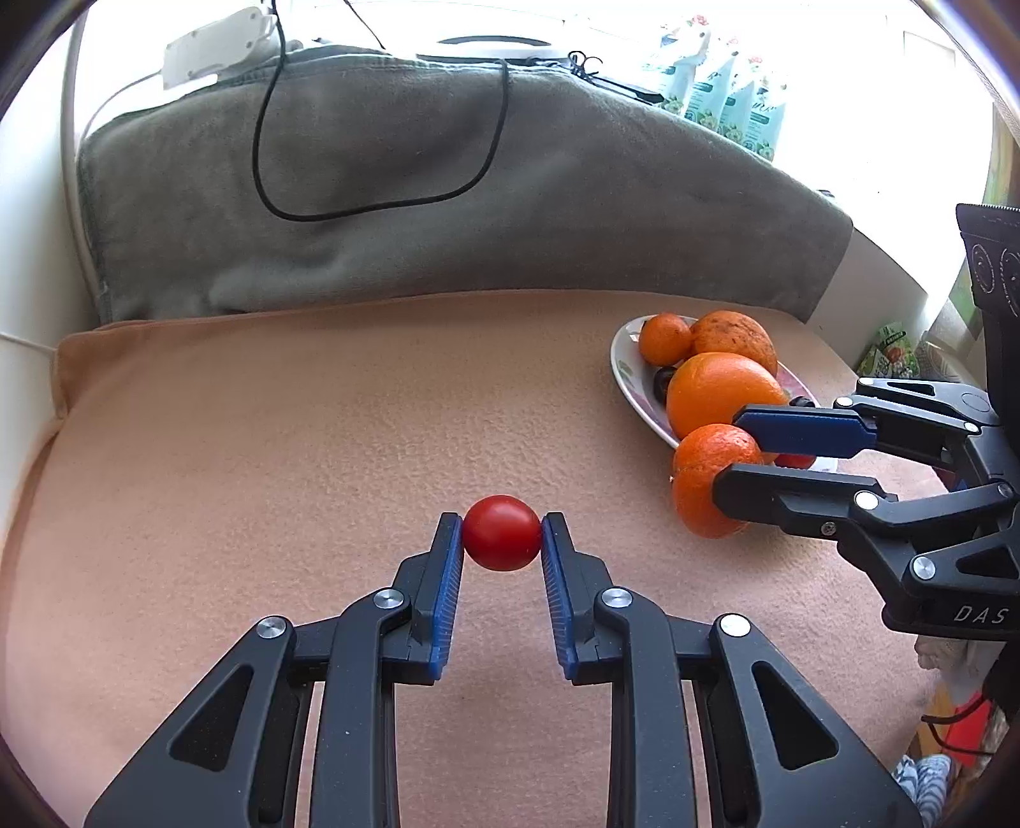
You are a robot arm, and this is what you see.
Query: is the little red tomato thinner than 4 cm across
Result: yep
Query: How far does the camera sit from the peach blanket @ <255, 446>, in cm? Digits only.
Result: 18.0
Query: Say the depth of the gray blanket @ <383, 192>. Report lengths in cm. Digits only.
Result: 21.6
